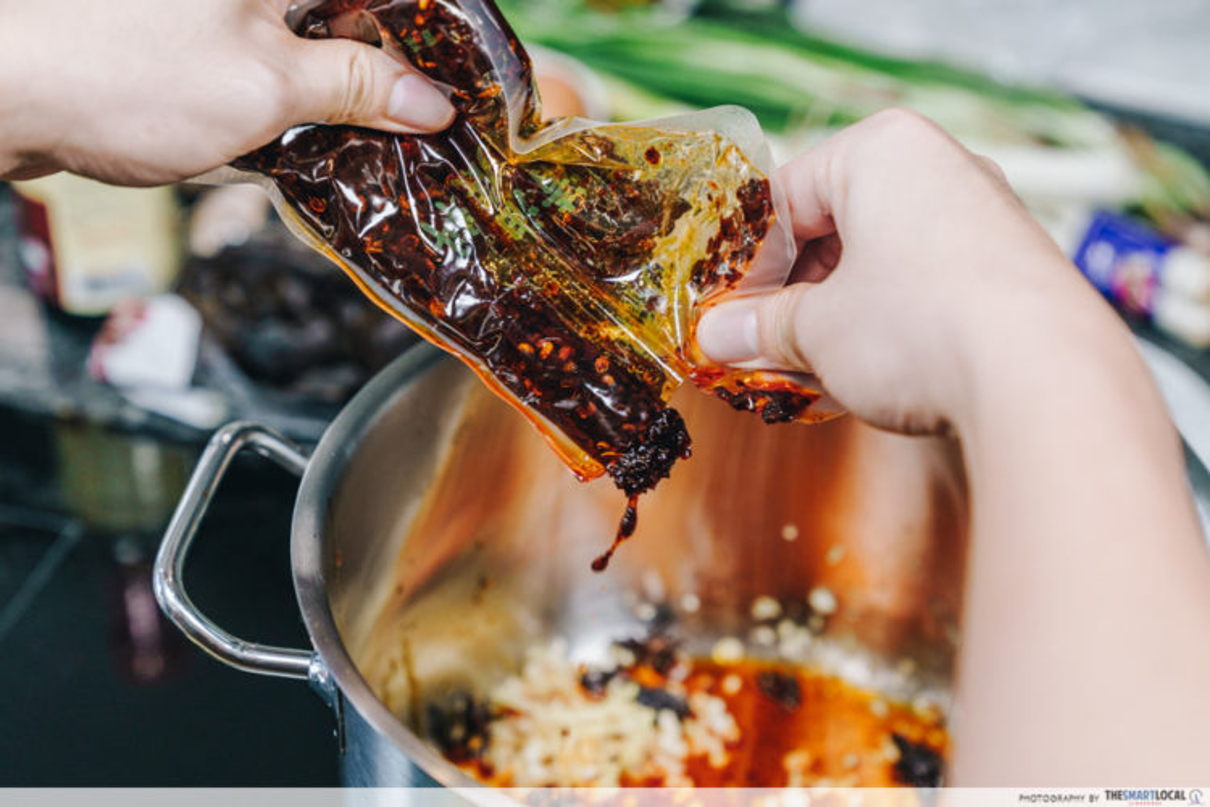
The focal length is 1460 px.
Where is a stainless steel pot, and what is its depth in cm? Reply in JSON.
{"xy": [529, 535], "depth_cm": 62.6}
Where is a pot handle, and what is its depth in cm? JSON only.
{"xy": [184, 538], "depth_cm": 46.7}
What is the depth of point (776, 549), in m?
0.65
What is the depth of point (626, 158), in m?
0.47
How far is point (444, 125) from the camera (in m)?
0.45
